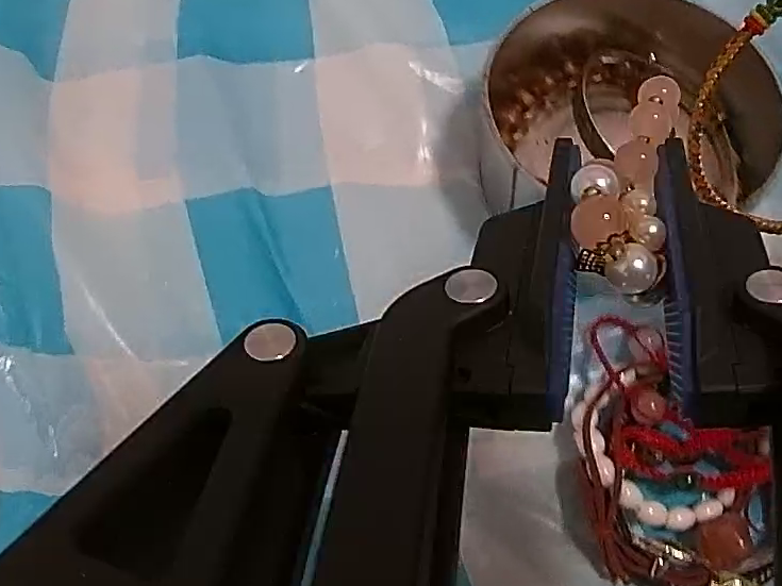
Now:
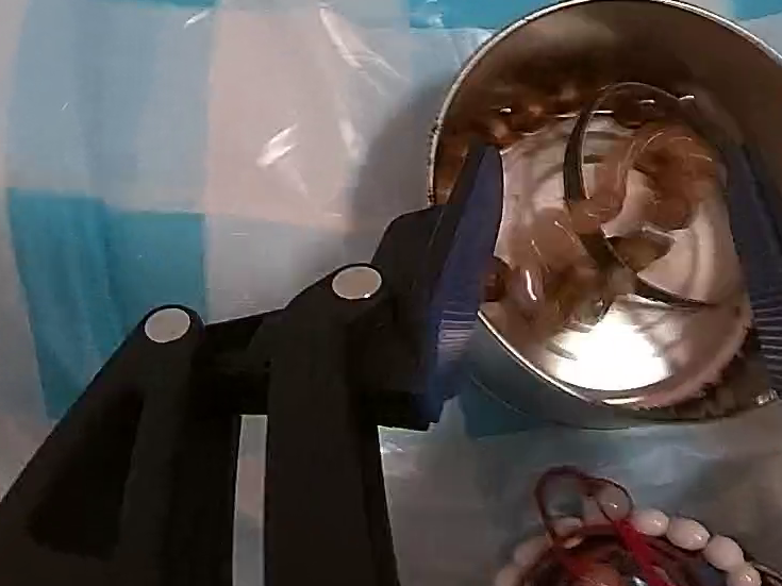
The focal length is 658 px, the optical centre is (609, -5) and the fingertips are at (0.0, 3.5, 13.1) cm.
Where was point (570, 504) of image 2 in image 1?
[619, 353]
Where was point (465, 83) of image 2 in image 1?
[494, 68]
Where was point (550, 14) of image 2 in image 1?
[540, 10]
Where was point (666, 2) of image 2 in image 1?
out of view
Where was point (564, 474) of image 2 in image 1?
[612, 324]
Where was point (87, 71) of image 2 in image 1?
[232, 112]
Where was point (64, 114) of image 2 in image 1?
[219, 142]
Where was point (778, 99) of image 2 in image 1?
[724, 46]
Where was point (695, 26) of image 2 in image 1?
[649, 1]
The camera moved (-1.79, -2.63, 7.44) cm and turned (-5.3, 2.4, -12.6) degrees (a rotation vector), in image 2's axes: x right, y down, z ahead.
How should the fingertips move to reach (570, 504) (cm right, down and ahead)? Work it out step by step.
Same point in image 1: (619, 353)
Lens distortion: too large to triangulate
Depth by eye ≈ 11.6 cm
Right of the camera ≈ -0.9 cm
Down from the camera ≈ 11.6 cm
Offset = (right, down, depth) - fingertips = (-0.9, 11.6, 11.6) - (0.0, 3.5, 13.1) = (-0.9, 8.1, -1.5) cm
Between the fingers? no
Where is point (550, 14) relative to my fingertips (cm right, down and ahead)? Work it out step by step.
Same point in image 1: (540, 10)
Lens distortion: small
With the camera's turn undone = (540, 10) rotated by (5.3, -2.4, 12.6) degrees = (517, -69)
Shift in y = -69 - 14 = -83 px
Pixels from centre = -69 - (-5) = -64 px
Depth = (focal length · move down - pixels from centre · move ahead) / shift = (658 · (-2.63) - (-64) · 7.44) / (-83) = (-1730.54 - (-476.16)) / (-83) = -1254.38 / (-83) = 15.1 cm
Right of the camera = (x - centre x) · depth / focal length = (550 - 609) · 15.1 / 658 = -1.4 cm
Down from the camera = (y - centre y) · depth / focal length = (14 - (-5)) · 15.1 / 658 = 0.4 cm
Offset = (right, down, depth) - fingertips = (-1.4, 0.4, 15.1) - (0.0, 3.5, 13.1) = (-1.4, -3.1, 2.0) cm
Between the fingers? no
